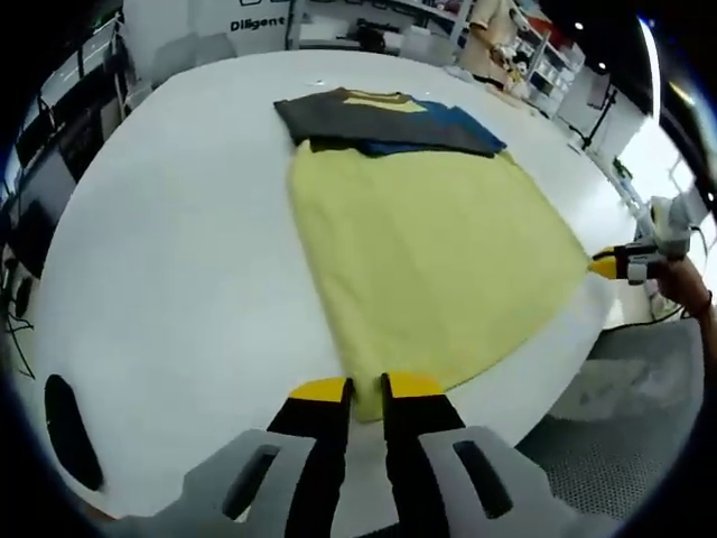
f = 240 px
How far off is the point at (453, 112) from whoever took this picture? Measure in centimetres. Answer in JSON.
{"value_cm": 34.9}
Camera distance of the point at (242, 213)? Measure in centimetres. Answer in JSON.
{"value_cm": 16.4}
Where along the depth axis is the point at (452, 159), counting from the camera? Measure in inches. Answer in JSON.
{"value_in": 10.2}
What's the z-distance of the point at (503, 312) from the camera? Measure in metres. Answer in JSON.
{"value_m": 0.160}
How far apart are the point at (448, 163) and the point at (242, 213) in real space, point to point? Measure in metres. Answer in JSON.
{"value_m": 0.230}
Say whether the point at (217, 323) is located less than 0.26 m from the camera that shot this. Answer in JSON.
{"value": true}
